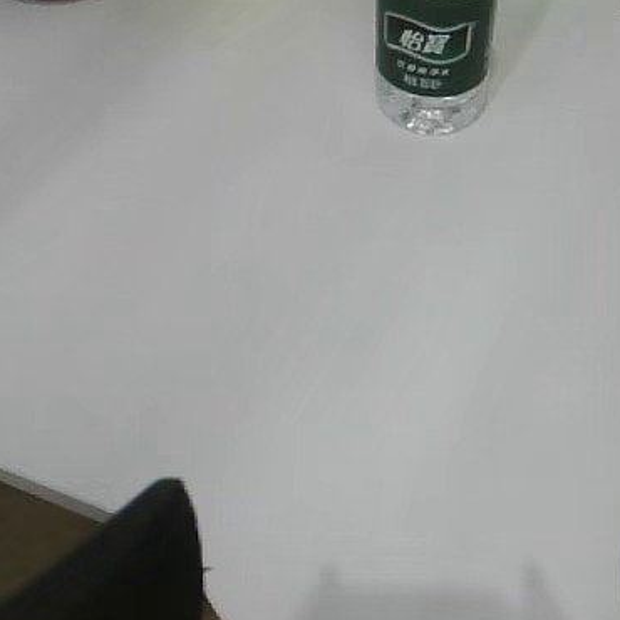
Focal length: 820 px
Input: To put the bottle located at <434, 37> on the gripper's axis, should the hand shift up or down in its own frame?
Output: up
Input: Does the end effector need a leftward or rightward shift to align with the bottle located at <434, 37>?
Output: right
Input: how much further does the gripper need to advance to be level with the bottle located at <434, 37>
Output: 292 millimetres
